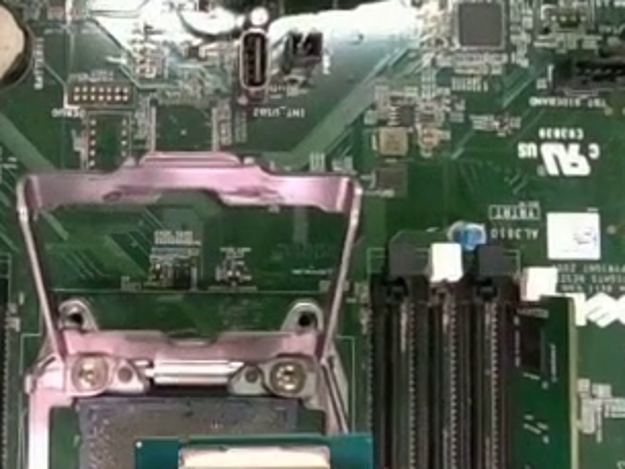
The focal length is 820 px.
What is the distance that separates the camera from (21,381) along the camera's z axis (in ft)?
0.615

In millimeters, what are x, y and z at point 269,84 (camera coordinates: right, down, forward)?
(-11, -37, 201)

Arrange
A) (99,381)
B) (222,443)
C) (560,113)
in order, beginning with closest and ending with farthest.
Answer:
(222,443), (99,381), (560,113)

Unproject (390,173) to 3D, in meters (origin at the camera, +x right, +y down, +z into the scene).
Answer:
(0.019, -0.015, 0.205)

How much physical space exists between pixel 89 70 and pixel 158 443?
9.4 centimetres

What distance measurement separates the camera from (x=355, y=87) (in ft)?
0.671

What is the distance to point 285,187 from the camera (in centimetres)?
20.0

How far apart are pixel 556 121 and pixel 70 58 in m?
0.122

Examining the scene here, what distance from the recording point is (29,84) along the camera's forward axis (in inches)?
7.57

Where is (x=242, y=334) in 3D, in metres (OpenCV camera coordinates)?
(-0.017, 0.023, 0.191)

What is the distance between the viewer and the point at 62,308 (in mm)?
190

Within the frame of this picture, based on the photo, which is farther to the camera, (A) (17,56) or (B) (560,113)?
(B) (560,113)

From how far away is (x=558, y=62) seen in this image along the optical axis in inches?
8.35

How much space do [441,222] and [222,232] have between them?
0.054m

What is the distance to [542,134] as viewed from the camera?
0.211m

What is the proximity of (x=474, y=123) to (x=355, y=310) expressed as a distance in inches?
2.18

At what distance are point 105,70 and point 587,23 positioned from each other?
122mm

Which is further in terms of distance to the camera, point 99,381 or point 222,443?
point 99,381

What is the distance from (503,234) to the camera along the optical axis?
0.683 ft

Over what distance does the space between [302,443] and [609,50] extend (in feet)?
0.413

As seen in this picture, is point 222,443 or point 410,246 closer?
point 222,443

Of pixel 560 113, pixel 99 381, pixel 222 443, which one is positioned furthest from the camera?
pixel 560 113

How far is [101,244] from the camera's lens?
0.193 metres
